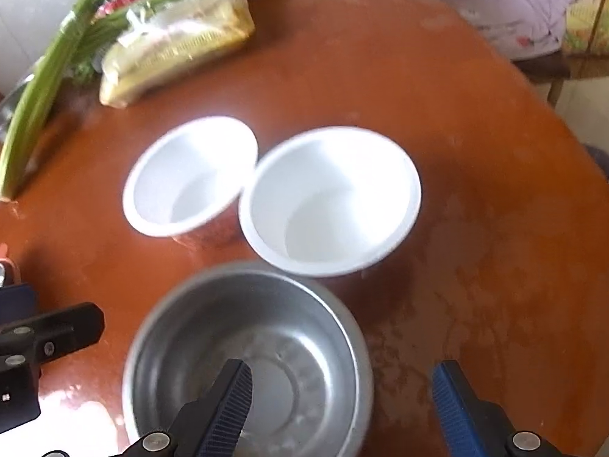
Q1. how wide would u say the small white bowl near column 333, row 197 is
In centimetres, please.
A1. around 10.8 cm

Q2. please estimate depth for the small white bowl near column 333, row 197
In centimetres, please.
A2. around 27.1 cm

Q3. what depth is the shallow round metal dish near column 303, row 346 at
In centimetres, please.
A3. around 22.9 cm

